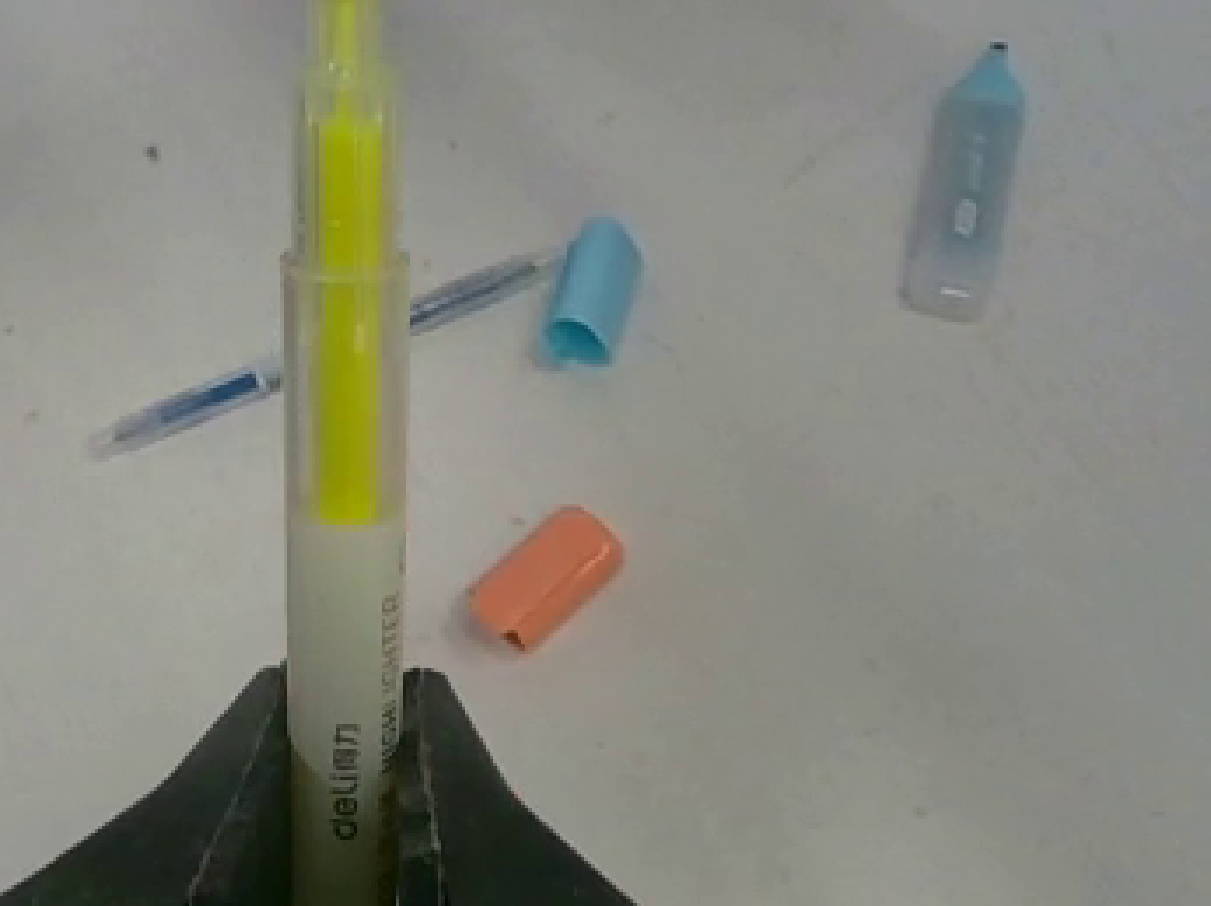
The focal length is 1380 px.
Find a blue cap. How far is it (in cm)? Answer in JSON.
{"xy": [593, 302], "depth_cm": 40.1}
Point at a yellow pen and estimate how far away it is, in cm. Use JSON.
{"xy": [344, 267], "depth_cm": 10.1}
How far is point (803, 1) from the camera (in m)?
0.46
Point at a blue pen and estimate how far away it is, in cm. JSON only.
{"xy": [453, 302], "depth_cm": 42.2}
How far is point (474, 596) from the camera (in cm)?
37.1
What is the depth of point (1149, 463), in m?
0.38
